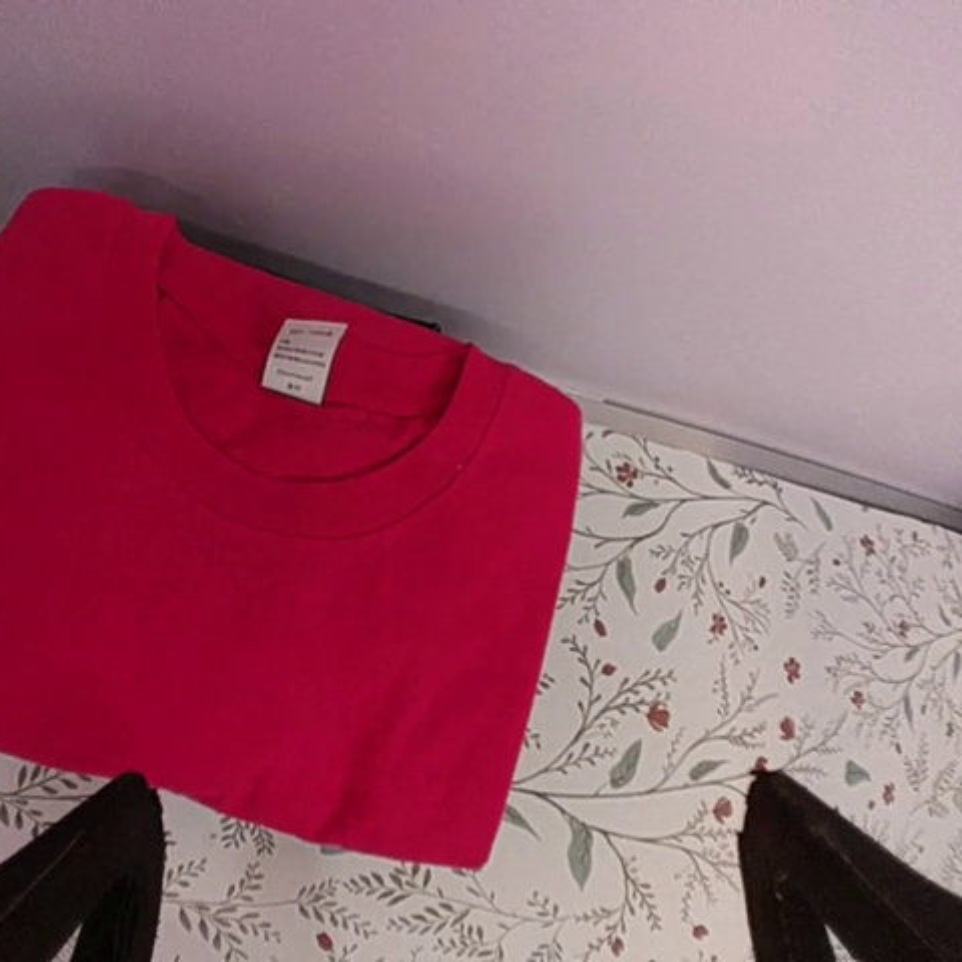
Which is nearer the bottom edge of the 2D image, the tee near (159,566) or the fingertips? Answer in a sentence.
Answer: The fingertips are nearer the bottom of the 2D image than the tee near (159,566).
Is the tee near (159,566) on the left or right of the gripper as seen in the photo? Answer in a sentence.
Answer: To grasp the tee near (159,566), the jaws have to slide left.
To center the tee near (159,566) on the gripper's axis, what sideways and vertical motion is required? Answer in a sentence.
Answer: The in-plane displacement from the gripper axis to the tee near (159,566) amounts to 10.0cm left and 3.6cm down.
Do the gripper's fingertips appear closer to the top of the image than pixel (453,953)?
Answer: Yes.
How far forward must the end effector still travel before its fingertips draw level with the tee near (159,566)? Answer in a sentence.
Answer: The fingertips would draw level with the tee near (159,566) after a forward move of 12.1cm.
